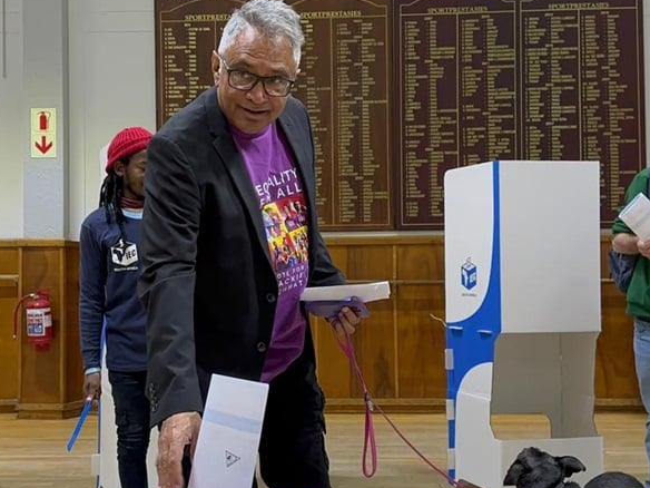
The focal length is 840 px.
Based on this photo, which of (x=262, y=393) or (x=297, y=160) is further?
(x=297, y=160)

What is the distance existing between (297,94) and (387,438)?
102 inches

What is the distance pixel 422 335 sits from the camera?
19.8ft

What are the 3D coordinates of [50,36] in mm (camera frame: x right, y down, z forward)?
(-1999, -1514, 6023)

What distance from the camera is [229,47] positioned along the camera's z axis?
1.45 m

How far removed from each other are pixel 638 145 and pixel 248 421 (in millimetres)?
5577

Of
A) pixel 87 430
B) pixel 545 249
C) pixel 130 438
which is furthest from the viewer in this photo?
pixel 87 430

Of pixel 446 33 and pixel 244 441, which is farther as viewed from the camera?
pixel 446 33

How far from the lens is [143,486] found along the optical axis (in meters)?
2.38

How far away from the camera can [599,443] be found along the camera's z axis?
3661mm

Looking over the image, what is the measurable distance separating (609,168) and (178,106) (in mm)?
3129

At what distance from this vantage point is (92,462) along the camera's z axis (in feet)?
12.4

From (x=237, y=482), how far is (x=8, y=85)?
571cm

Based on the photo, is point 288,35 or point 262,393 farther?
point 288,35

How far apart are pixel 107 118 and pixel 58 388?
200 centimetres

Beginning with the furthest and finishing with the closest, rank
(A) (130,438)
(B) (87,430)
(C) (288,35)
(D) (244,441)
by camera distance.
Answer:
(B) (87,430)
(A) (130,438)
(C) (288,35)
(D) (244,441)

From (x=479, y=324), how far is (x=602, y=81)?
125 inches

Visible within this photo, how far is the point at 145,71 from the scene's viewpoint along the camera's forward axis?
6.18 meters

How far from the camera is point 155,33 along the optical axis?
6.16 m

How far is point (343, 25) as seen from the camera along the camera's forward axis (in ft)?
20.2

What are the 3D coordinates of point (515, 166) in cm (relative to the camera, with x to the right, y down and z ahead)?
(80, -32, 359)

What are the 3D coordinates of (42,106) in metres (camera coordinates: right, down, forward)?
(-2.05, -1.00, 6.01)

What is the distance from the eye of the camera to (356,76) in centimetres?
616
